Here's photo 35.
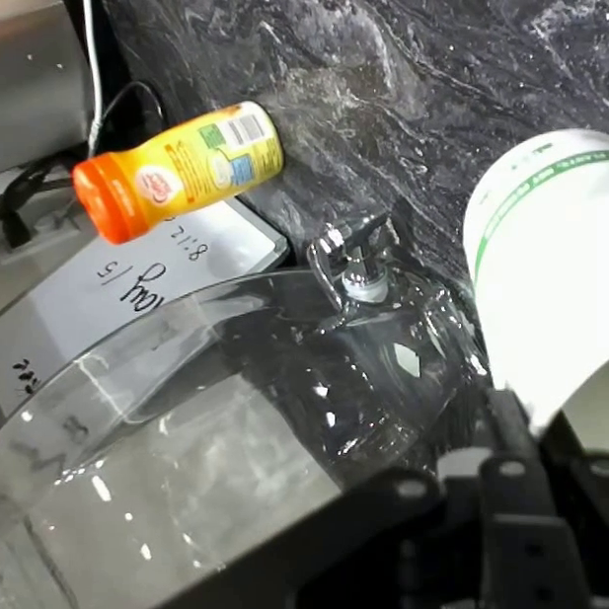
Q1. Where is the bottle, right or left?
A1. left

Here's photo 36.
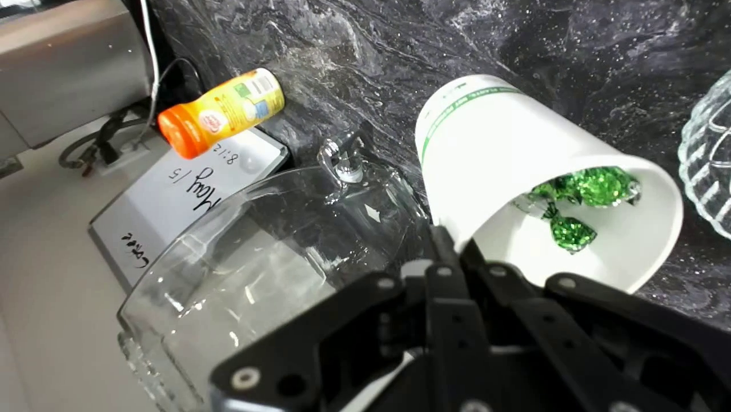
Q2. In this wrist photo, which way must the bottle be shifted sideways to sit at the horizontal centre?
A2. right

